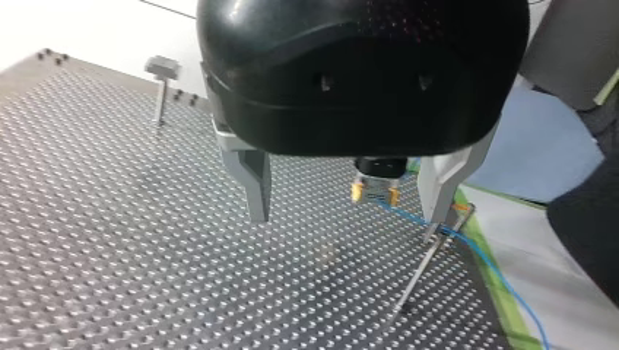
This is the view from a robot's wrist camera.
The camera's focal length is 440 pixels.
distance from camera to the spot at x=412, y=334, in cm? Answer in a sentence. Seen from the camera, the spot at x=412, y=334 lies at a depth of 52.8 centimetres.
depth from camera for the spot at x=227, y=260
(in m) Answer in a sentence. The spot at x=227, y=260 is at a depth of 0.530 metres.
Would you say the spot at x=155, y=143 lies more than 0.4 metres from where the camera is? yes
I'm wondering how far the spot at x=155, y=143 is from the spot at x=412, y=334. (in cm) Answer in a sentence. The vector from the spot at x=412, y=334 to the spot at x=155, y=143 has a length of 46.7 centimetres.
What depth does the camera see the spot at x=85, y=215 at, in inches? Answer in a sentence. The spot at x=85, y=215 sits 20.4 inches from the camera.
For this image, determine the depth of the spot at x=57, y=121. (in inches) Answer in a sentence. The camera sees the spot at x=57, y=121 at a depth of 25.6 inches.
